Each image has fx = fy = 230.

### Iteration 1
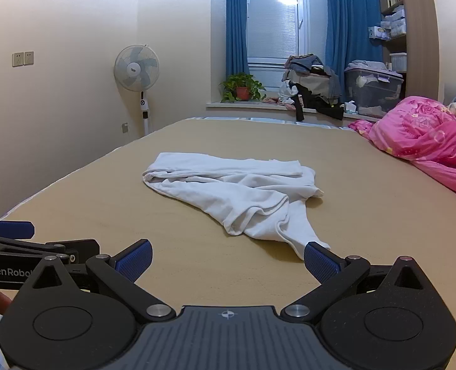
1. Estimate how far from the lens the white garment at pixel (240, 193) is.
49.6 cm
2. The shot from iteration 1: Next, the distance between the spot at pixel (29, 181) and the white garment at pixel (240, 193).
147.2 cm

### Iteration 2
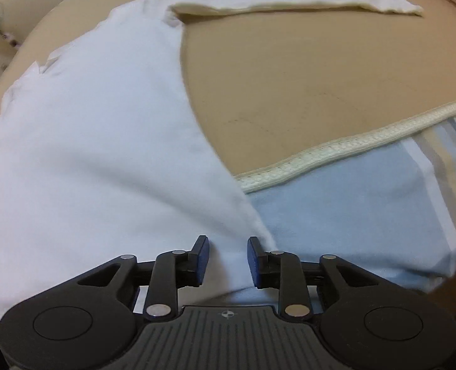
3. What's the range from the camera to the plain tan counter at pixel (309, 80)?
20.8 cm
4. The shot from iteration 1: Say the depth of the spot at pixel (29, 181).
113.4 cm

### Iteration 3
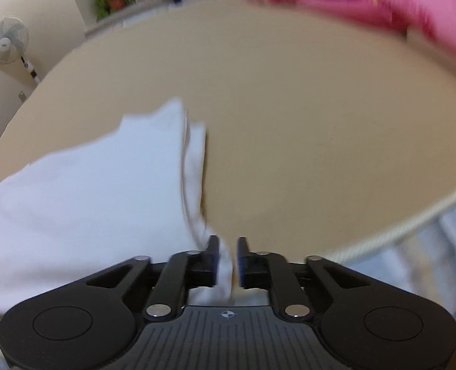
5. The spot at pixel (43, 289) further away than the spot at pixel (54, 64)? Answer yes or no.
no
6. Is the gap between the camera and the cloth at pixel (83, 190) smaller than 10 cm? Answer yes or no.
no
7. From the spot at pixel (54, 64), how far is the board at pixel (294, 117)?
227.9 cm
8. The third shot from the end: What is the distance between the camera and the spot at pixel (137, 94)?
202.8 cm
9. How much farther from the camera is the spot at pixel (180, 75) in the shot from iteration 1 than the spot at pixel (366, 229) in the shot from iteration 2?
185.6 cm

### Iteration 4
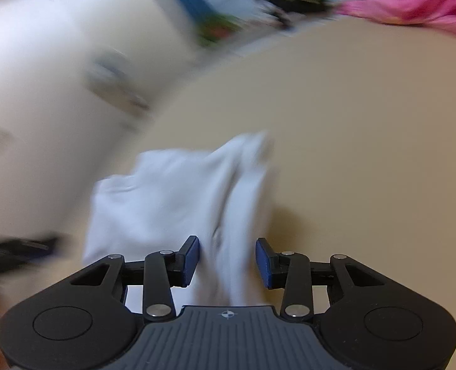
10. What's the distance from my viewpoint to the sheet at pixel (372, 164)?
25.7 cm
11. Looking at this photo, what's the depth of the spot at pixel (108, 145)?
175.4 cm
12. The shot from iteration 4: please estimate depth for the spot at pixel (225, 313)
5.7 cm
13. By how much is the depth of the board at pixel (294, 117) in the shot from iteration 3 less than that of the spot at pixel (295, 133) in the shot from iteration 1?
87.8 cm
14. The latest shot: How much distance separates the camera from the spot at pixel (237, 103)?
61.0 cm
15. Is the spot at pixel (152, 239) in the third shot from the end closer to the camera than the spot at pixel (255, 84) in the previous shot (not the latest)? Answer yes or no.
yes
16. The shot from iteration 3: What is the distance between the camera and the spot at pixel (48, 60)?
142.8 cm
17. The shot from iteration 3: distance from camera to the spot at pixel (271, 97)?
34.9 cm
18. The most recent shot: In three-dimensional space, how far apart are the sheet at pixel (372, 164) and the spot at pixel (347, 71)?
33.7 cm
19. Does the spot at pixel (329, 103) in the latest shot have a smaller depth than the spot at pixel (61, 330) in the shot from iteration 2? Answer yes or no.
no
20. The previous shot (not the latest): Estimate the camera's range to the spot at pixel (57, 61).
149.0 cm
